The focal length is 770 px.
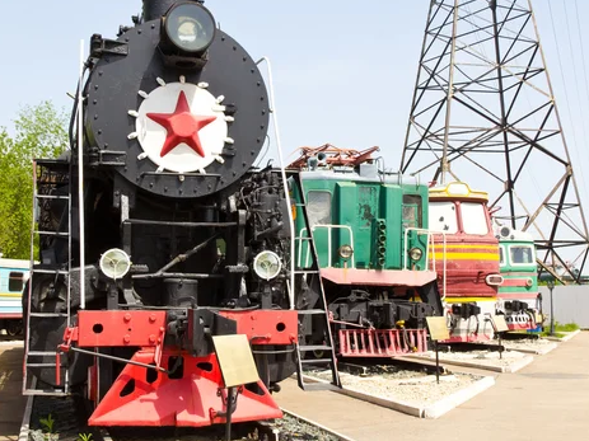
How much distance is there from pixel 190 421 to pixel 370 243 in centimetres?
728

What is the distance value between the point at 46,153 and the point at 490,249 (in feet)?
84.1

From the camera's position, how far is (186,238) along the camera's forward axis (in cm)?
777

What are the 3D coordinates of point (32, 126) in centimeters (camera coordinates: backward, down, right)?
(-3704, -452, -1258)

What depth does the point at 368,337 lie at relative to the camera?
12.8 m

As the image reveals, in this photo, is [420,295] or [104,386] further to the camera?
[420,295]

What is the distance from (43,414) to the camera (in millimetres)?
8949

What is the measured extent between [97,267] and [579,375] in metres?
10.1

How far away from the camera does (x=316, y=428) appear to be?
25.2 ft

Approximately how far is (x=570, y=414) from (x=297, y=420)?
3.48 metres

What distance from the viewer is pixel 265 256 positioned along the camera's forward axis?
7.34 metres

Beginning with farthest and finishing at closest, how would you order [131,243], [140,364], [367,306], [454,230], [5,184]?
[5,184] > [454,230] > [367,306] > [131,243] > [140,364]

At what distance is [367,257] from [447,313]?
372 cm

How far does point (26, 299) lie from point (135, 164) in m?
2.69

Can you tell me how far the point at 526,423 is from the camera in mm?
8666

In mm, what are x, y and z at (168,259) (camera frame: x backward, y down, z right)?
(-7666, 392, -1252)

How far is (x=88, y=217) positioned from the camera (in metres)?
7.96

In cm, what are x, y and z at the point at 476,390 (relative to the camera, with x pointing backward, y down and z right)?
(-1120, 248, 264)

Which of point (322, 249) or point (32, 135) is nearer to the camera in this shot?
point (322, 249)

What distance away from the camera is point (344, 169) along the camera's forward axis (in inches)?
550

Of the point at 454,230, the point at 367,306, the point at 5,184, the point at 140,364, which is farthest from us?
the point at 5,184

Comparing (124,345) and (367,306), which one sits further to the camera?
(367,306)

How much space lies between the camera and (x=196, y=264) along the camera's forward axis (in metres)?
7.97
